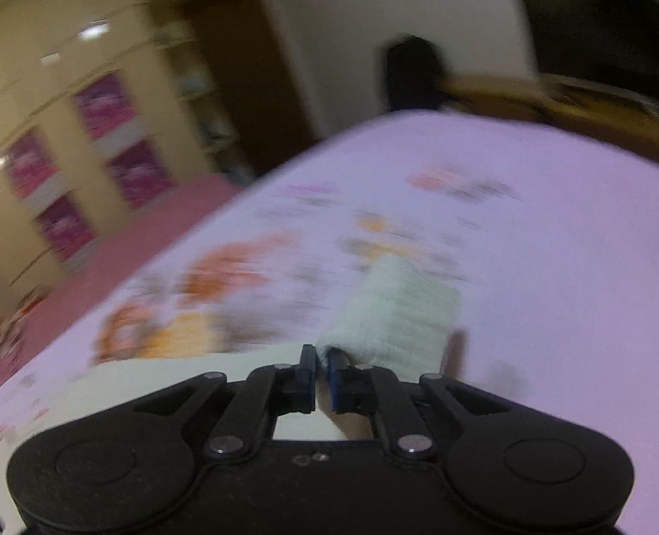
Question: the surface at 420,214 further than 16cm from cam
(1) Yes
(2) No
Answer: (1) Yes

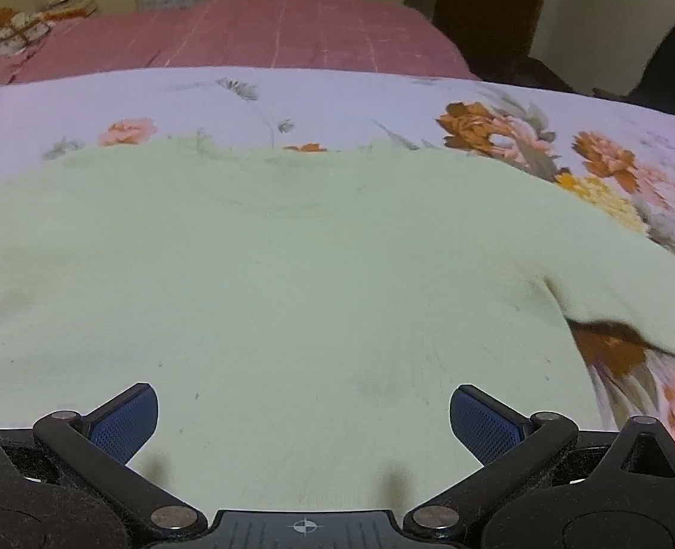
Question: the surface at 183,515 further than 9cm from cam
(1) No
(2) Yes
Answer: (1) No

